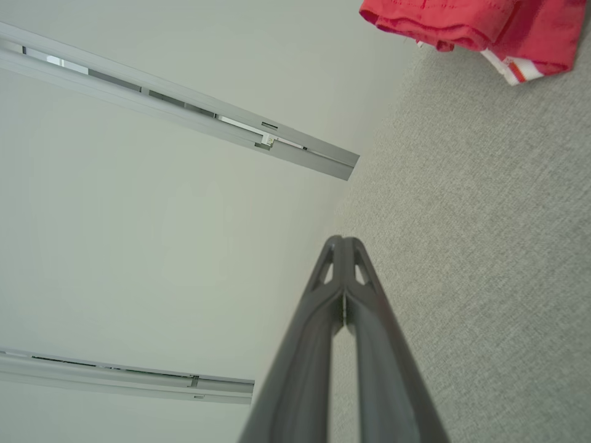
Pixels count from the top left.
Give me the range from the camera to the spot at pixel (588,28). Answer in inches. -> 5.1 in
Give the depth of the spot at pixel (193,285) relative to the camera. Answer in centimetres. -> 82.1 cm
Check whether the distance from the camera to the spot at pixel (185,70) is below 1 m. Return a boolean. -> True
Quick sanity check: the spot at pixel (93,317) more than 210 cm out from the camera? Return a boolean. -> False
